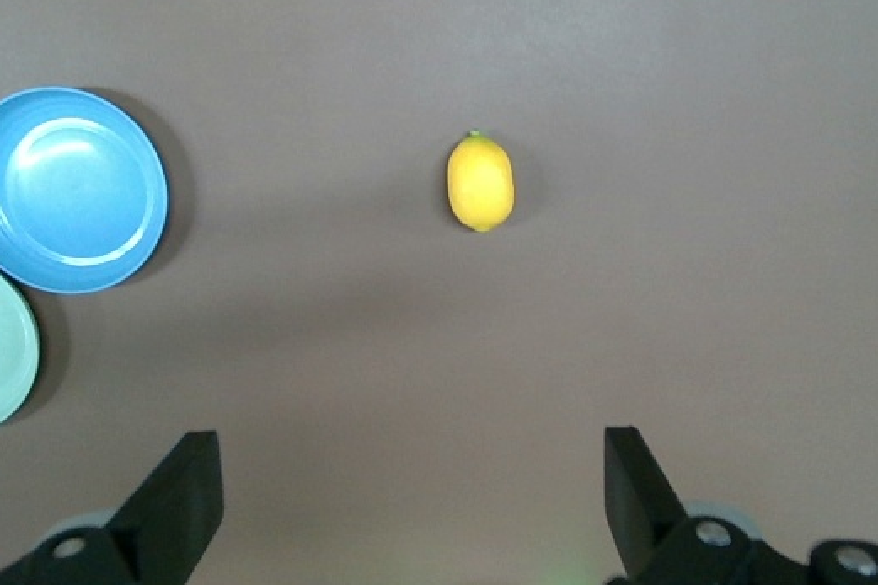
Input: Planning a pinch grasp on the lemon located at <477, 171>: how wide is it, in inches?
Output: 2.3in
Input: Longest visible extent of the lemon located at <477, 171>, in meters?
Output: 0.088m
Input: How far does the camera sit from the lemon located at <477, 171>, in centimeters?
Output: 56.5cm
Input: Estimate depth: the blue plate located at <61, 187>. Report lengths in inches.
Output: 24.5in
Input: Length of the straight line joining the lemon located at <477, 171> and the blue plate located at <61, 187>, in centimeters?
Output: 40.2cm
